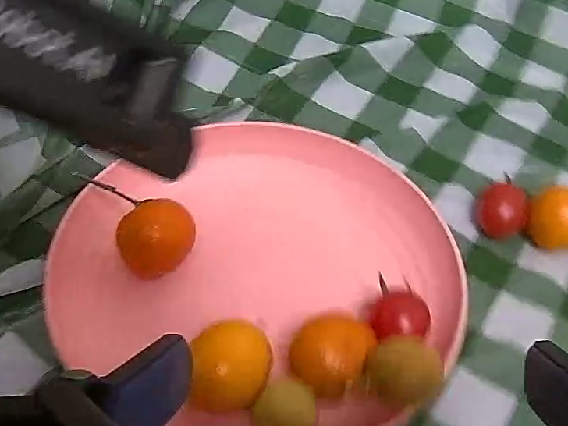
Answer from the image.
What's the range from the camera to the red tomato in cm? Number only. 33.4
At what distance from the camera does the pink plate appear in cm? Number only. 32.5
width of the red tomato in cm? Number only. 3.2
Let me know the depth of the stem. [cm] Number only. 28.0
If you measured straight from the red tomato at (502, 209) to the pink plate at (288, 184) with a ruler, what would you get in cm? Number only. 12.4
